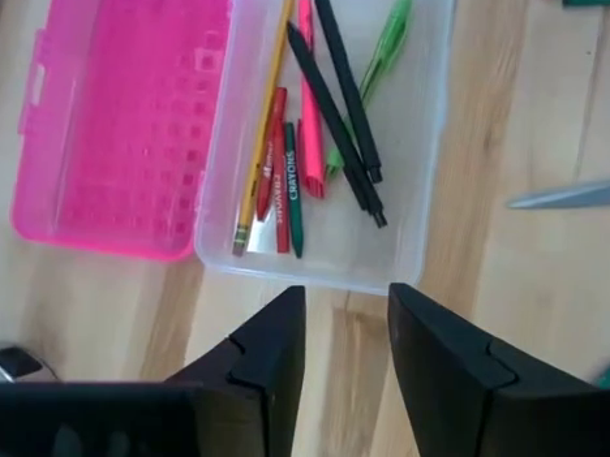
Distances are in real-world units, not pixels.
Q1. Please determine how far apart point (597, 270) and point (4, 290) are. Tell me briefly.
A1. The distance from point (597, 270) to point (4, 290) is 40.4 cm.

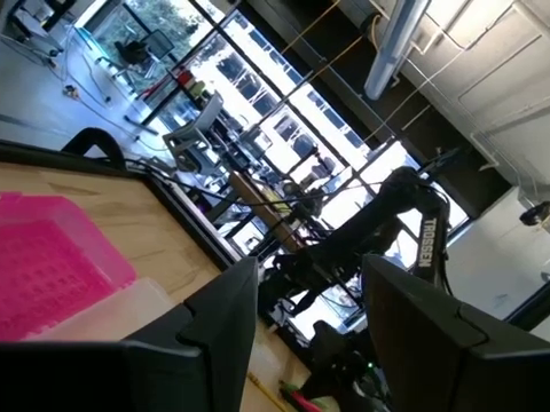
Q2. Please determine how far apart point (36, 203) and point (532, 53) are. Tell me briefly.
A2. The distance from point (36, 203) to point (532, 53) is 311.4 cm.

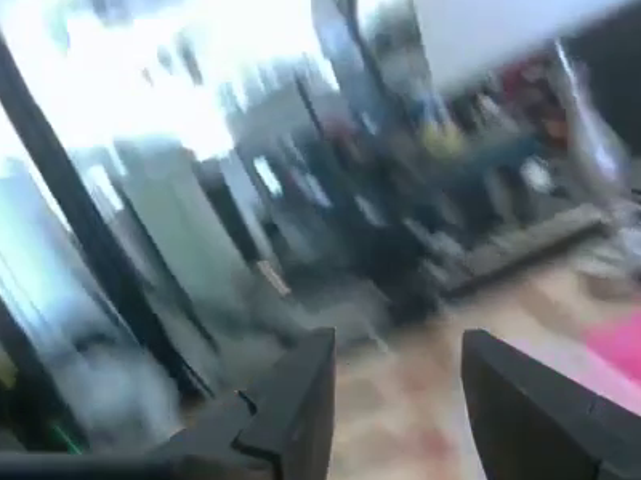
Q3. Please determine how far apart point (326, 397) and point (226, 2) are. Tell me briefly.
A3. The distance from point (326, 397) to point (226, 2) is 300.4 cm.

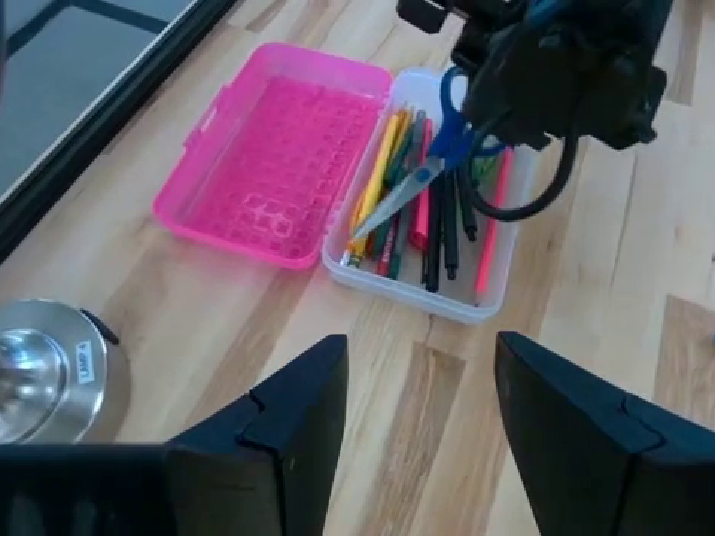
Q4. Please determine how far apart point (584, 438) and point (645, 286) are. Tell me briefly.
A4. The distance from point (584, 438) to point (645, 286) is 36.2 cm.

